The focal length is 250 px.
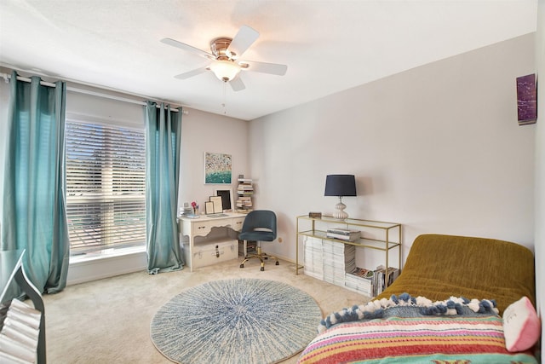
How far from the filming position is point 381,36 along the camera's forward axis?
206 cm

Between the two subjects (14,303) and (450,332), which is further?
(14,303)

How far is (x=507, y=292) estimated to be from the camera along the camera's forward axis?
1684 mm

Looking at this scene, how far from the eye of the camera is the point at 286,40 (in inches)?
83.7

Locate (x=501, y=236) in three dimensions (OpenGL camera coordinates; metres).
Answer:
(1.96, -0.47, -2.14)

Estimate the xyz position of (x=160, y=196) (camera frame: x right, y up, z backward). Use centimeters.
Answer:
(-163, -21, -364)

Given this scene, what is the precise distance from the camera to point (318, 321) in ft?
7.46

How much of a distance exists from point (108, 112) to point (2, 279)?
8.68 ft

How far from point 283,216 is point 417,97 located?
2.51m

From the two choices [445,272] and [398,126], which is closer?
[445,272]

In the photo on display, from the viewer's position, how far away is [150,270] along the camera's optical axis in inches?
139

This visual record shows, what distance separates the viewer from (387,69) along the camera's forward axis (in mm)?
2674

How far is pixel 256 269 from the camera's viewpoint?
144 inches

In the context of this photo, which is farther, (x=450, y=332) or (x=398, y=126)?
(x=398, y=126)

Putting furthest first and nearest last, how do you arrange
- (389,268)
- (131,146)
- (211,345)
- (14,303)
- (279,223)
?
(279,223) → (131,146) → (389,268) → (211,345) → (14,303)

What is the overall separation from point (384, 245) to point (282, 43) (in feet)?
7.77

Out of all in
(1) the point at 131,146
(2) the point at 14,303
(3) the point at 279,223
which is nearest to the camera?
(2) the point at 14,303

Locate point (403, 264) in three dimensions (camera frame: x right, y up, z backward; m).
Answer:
(1.44, -0.91, -2.76)

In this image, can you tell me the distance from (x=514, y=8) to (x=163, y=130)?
3.83 metres

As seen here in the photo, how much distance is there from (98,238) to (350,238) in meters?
3.29

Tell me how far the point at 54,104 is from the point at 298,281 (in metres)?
3.60

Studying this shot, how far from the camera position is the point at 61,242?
2.93 m

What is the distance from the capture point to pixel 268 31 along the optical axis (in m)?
2.00
